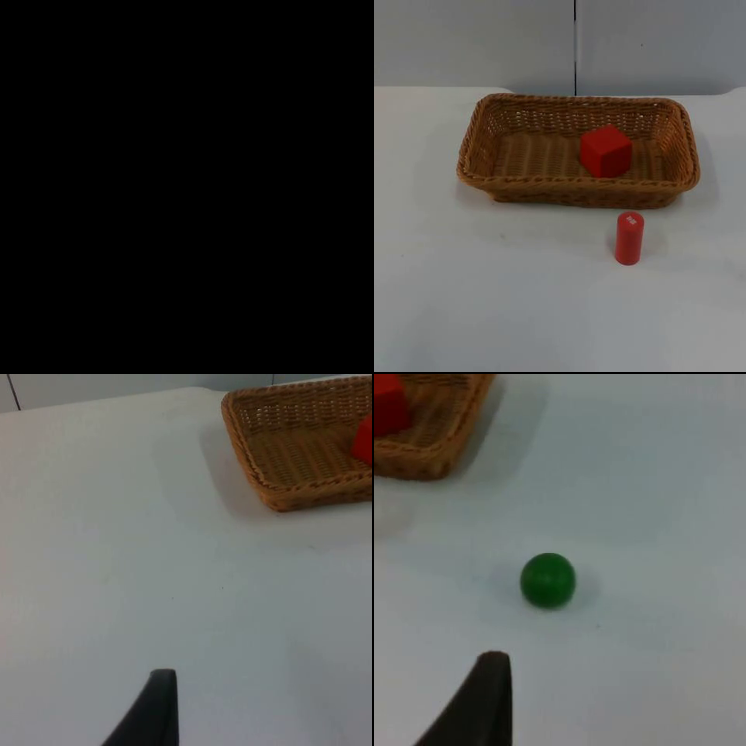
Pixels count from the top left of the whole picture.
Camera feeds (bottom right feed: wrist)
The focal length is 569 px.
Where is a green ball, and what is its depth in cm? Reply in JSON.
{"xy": [546, 580], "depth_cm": 43.4}
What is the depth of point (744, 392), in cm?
62.8
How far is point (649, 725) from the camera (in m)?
0.396
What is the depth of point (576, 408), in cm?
62.2
